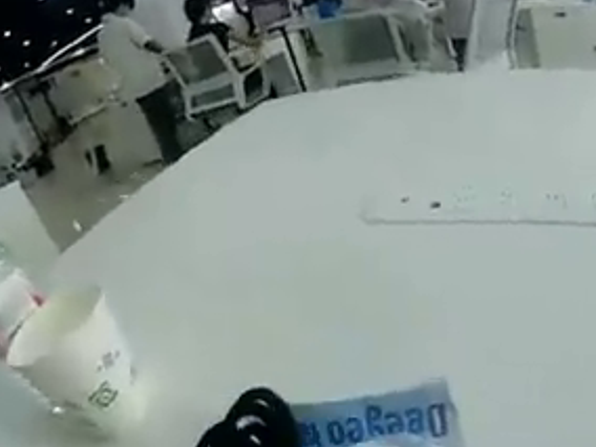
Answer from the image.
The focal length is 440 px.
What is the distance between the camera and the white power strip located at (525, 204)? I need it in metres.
Roughly 0.380 m.
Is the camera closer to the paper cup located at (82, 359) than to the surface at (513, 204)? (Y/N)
Y.
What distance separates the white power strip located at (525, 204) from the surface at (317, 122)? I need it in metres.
Roughly 0.509 m.
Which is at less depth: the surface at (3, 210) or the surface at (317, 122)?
The surface at (317, 122).
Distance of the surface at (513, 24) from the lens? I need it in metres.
Roughly 1.674 m.
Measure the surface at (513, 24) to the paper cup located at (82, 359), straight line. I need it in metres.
Roughly 2.052 m.
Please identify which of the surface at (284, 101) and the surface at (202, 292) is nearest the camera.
The surface at (202, 292).
